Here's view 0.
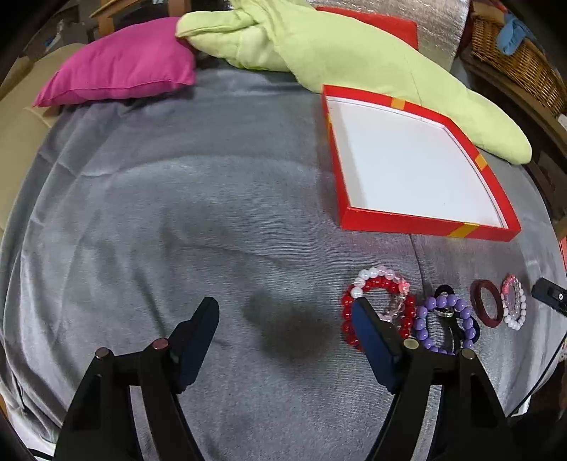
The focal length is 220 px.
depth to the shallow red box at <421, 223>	165 millimeters
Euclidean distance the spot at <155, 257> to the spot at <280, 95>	331 millimeters
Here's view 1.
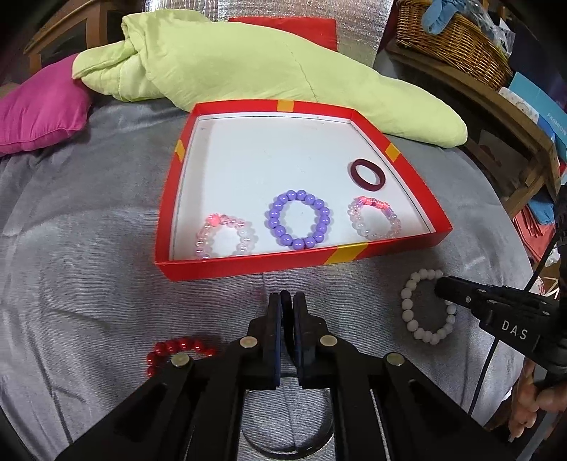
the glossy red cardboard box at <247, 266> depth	146 millimeters
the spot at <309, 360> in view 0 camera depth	129 millimeters
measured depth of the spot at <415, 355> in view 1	131 millimeters
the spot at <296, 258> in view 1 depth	148 millimeters
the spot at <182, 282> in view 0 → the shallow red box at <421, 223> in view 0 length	207 millimeters
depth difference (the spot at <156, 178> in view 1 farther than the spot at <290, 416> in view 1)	96 millimeters
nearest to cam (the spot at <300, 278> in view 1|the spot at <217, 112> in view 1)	The spot at <300, 278> in view 1
